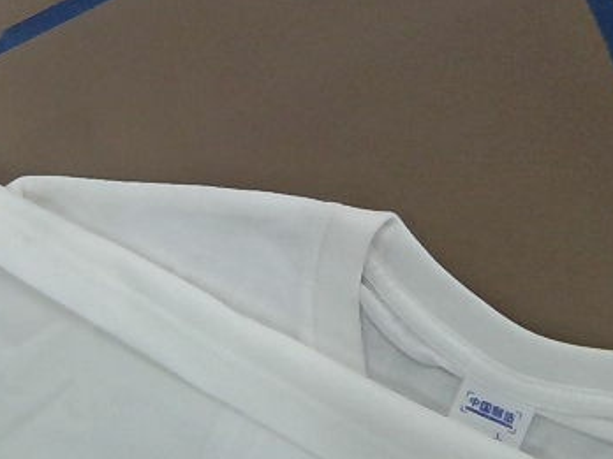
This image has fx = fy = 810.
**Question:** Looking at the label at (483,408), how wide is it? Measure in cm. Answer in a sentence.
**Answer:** To fit around the label at (483,408), the fingers should spread 1.8 centimetres.

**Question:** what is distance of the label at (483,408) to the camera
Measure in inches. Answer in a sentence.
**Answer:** The label at (483,408) appears at a camera distance of 13.1 inches.

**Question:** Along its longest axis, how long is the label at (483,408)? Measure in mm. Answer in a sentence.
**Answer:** In the real world, the longest dimension of the label at (483,408) is about 30 millimetres.

